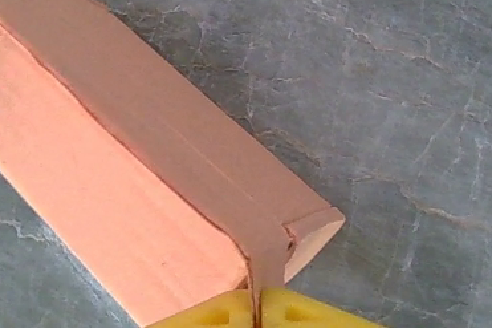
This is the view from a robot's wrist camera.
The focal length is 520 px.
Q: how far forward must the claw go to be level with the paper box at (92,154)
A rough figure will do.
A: In the gripper's forward direction, the gap from the tips to the paper box at (92,154) measures 4 cm.
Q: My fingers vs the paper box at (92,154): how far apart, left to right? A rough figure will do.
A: Laterally, the paper box at (92,154) lies away from the gripper tips by 4 cm left.
